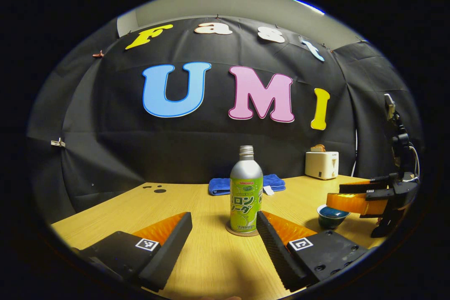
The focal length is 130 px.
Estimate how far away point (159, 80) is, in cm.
47.8
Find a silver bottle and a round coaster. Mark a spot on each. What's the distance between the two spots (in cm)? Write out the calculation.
Silver bottle: at (246, 196), depth: about 22.4 cm
Round coaster: at (243, 234), depth: about 22.5 cm
Offset in the image plane: about 10.5 cm
Depth offset = 22.5 - 22.4 = 0.1 cm
Distance = sqrt(offset in the image plane^2 + depth offset^2) = sqrt(10.5^2 + 0.1^2) = 10.5 cm
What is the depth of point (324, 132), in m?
0.677
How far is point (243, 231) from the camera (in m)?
0.231
